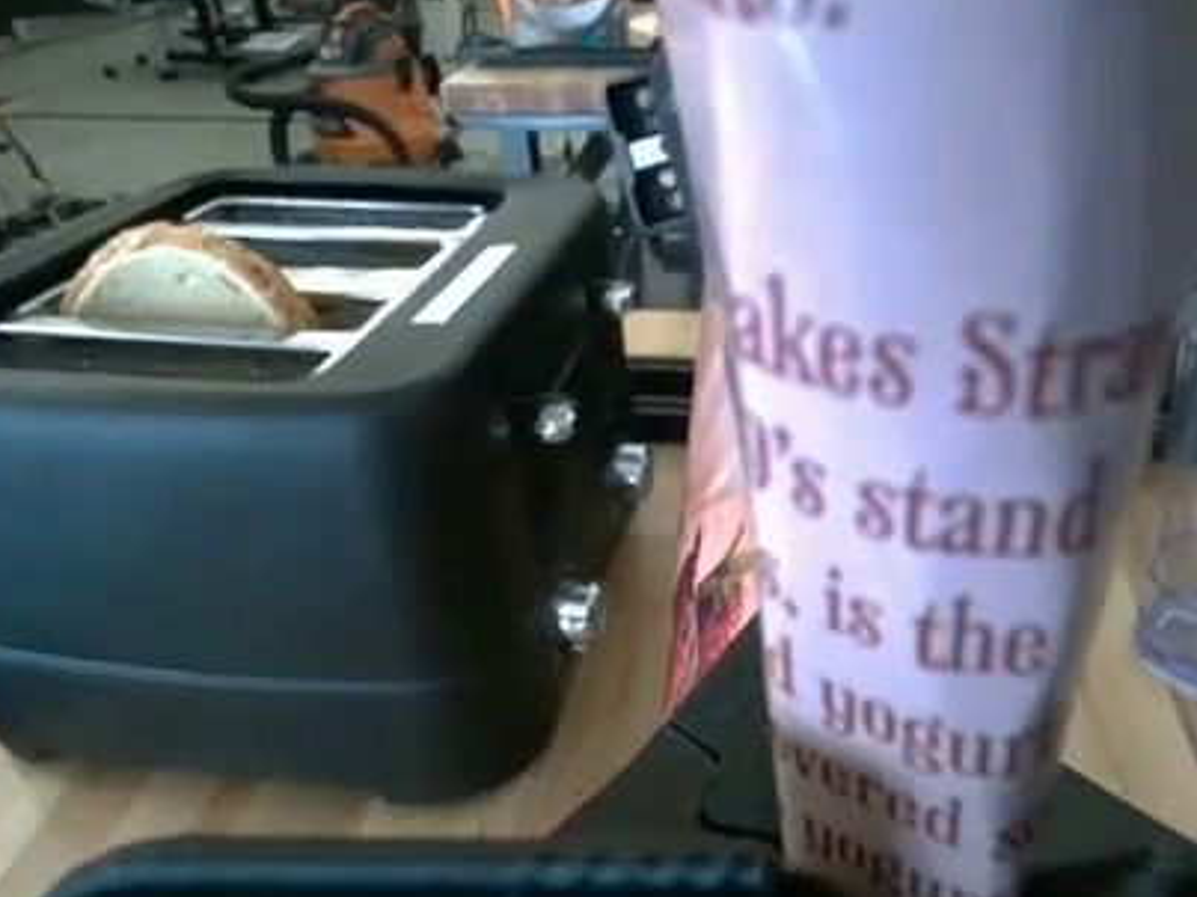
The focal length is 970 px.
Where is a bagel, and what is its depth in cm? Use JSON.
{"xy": [164, 277], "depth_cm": 34.5}
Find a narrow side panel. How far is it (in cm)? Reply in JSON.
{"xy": [919, 830], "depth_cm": 5.5}
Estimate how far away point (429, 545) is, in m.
0.296
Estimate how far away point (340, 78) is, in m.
3.445
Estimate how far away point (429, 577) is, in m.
0.302
